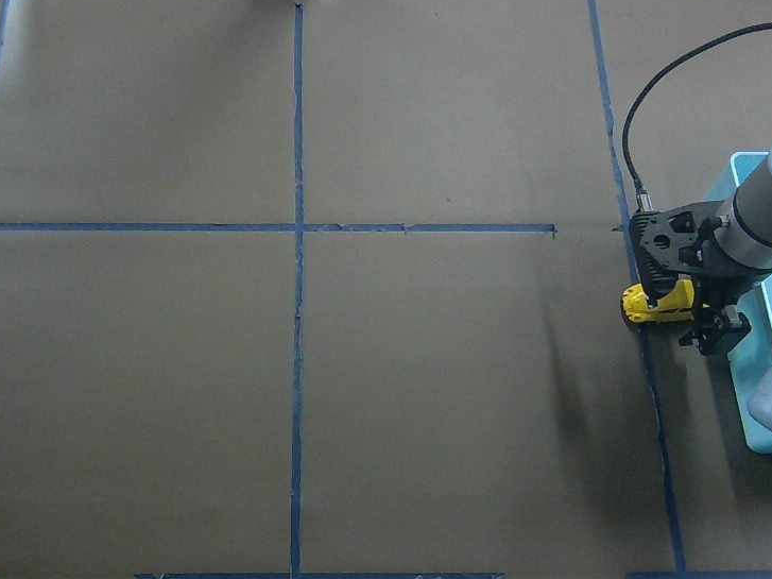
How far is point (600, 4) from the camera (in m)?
1.025
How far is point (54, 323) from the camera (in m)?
0.854
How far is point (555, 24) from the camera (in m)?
1.015
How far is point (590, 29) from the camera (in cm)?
101.1
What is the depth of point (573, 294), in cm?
87.0
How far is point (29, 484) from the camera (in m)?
0.788
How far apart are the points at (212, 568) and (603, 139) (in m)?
0.698
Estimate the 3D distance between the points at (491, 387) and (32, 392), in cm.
51.0
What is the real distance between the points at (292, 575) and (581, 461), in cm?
33.0
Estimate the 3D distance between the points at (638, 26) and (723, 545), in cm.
67.9
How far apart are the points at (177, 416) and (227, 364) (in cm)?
7.9
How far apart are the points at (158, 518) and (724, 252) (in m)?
0.607
